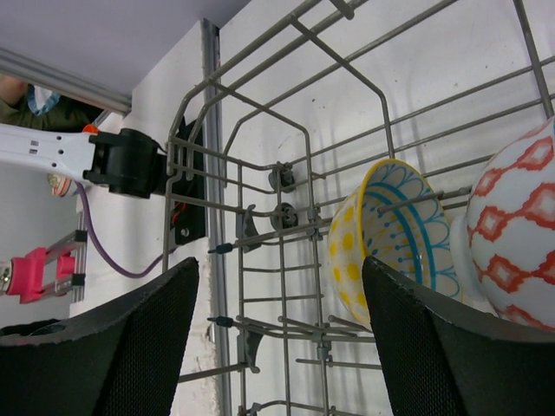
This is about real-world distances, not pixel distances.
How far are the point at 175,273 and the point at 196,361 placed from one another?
41.4 centimetres

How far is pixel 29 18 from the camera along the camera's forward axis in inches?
22.62

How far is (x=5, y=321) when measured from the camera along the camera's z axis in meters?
1.630

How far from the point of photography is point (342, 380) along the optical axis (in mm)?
317

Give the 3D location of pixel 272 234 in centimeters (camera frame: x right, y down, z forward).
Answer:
(-1.2, 2.1, 33.9)

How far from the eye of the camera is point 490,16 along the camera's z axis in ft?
0.922

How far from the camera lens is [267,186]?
43.6 cm

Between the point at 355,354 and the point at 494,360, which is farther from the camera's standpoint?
the point at 355,354

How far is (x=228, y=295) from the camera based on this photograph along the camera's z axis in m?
0.461

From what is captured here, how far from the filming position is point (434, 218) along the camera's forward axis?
247 mm

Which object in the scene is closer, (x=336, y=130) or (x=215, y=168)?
(x=336, y=130)

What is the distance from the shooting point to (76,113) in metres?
1.642

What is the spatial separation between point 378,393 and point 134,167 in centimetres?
38.7

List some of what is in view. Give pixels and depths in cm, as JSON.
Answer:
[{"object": "cream bowl", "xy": [381, 242], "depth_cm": 25.3}, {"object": "zigzag bowl", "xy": [516, 225], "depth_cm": 12.3}]

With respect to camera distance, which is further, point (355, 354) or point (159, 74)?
point (159, 74)

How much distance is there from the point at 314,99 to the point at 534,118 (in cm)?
22.5

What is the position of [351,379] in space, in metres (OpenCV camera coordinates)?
(0.062, 0.152, 0.311)

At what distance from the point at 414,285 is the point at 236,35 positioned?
21.51 inches
